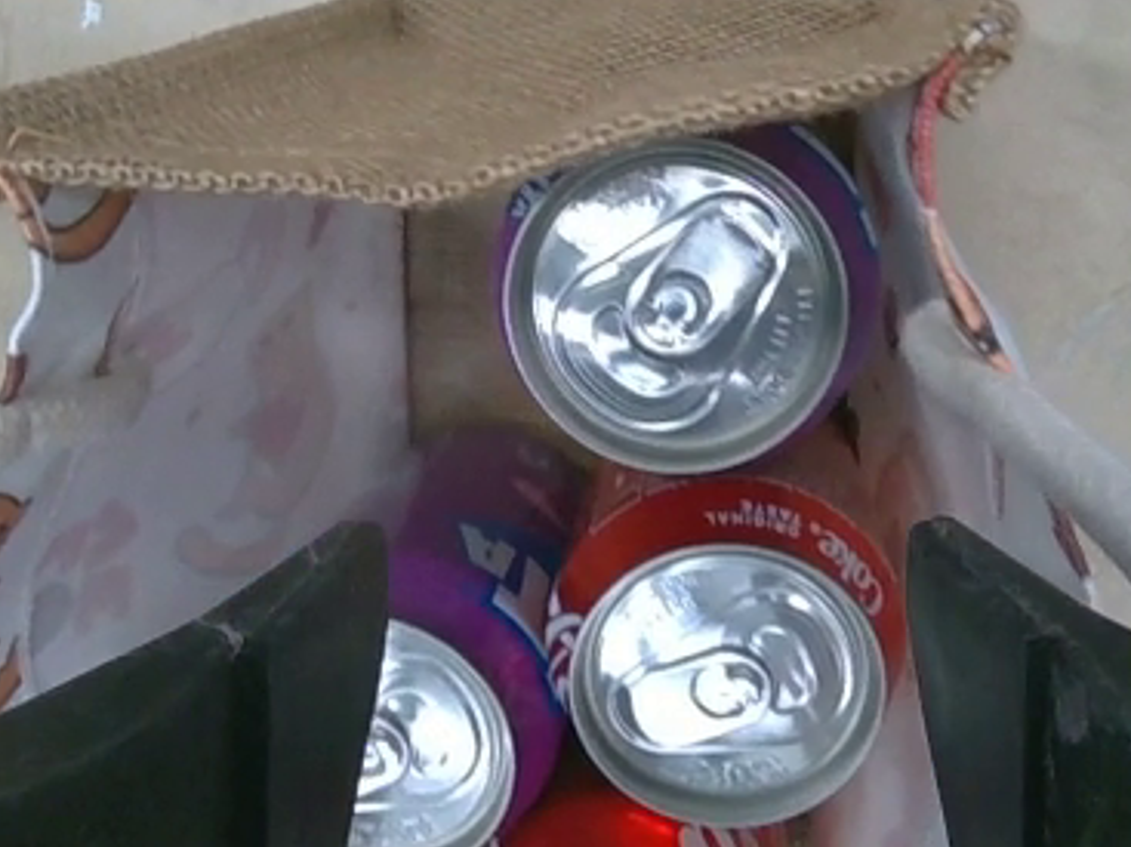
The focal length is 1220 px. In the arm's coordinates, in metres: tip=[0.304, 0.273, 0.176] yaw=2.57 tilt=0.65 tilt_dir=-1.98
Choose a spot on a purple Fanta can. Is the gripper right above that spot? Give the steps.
Purple Fanta can: pixel (488, 534)
Spot straight below the gripper: (684, 439)
Offset right in the picture: about -0.043 m
Offset up in the picture: about -0.031 m
Picture right, in the arm's axes = (cos(yaw), sin(yaw)) = (cos(2.57), sin(2.57)) = (-0.841, 0.541)
Picture up, in the arm's axes = (-sin(yaw), cos(yaw)) = (-0.541, -0.841)
Move = offset right * picture right + offset up * picture up = -0.043 * (-0.841, 0.541) + (-0.031) * (-0.541, -0.841) = (0.053, 0.003) m
Target = tip + move = (0.304, 0.273) + (0.053, 0.003) = (0.357, 0.276) m
Distance to move = sqrt(0.053^2 + 0.003^2) = 0.053 m
Lined up (within 0.02 m)? 0.053 >= 0.02, so no
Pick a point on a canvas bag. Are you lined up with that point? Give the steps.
Canvas bag: pixel (198, 337)
Spot straight below the gripper: (684, 439)
Offset right in the picture: about -0.096 m
Offset up in the picture: about 0.009 m
Picture right, in the arm's axes = (cos(yaw), sin(yaw)) = (cos(2.57), sin(2.57)) = (-0.841, 0.541)
Picture up, in the arm's axes = (-sin(yaw), cos(yaw)) = (-0.541, -0.841)
Move = offset right * picture right + offset up * picture up = -0.096 * (-0.841, 0.541) + 0.009 * (-0.541, -0.841) = (0.076, -0.060) m
Target = tip + move = (0.304, 0.273) + (0.076, -0.060) = (0.380, 0.213) m
Distance to move = sqrt(0.076^2 + (-0.060)^2) = 0.097 m
Lined up (within 0.02 m)? 0.097 >= 0.02, so no
